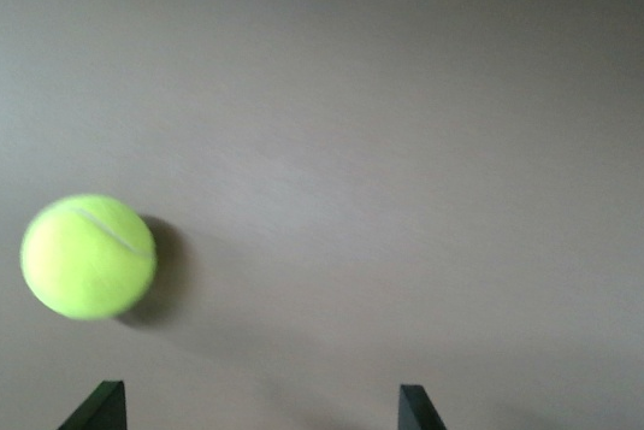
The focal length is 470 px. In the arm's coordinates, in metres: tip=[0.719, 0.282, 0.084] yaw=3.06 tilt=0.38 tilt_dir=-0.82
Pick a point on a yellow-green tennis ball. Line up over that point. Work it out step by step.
Yellow-green tennis ball: at (89, 260)
Going straight down, the gripper lands at: (317, 362)
Error right in the image ~ -0.101 m
Error up in the image ~ 0.052 m
Image right, in the arm's axes = (cos(yaw), sin(yaw)) = (cos(3.06), sin(3.06)) = (-0.997, 0.082)
Image up, in the arm's axes = (-sin(yaw), cos(yaw)) = (-0.082, -0.997)
Move = error right * image right + error up * image up = -0.101 * (-0.997, 0.082) + 0.052 * (-0.082, -0.997) = (0.096, -0.060) m
Goal = tip + move = (0.719, 0.282) + (0.096, -0.060) = (0.815, 0.222) m
Length of the move = sqrt(0.096**2 + (-0.060)**2) = 0.113 m
Lined up already (within 0.02 m)? 0.113 >= 0.02, so no
